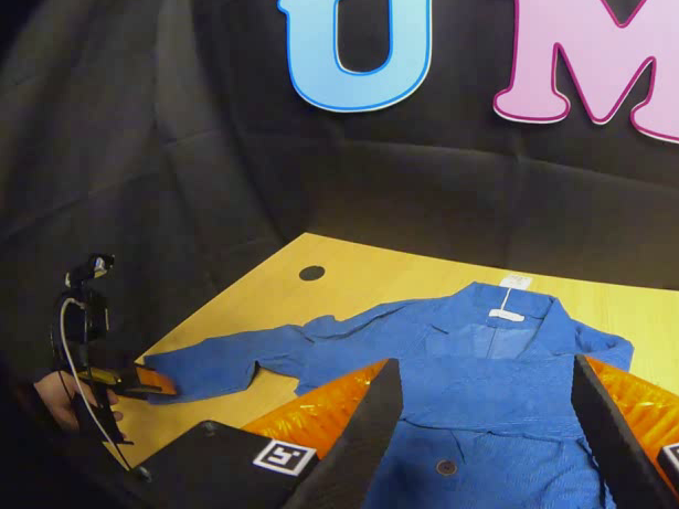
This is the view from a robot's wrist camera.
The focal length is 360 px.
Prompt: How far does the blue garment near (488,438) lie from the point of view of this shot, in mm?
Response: 320 mm.

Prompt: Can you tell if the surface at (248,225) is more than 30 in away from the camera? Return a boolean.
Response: True

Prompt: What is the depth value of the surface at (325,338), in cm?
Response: 54.6 cm.

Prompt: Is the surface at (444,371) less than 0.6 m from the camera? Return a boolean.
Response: True

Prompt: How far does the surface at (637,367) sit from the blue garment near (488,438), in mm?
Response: 250 mm.

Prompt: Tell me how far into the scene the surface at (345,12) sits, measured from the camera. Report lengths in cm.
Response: 49.3 cm.

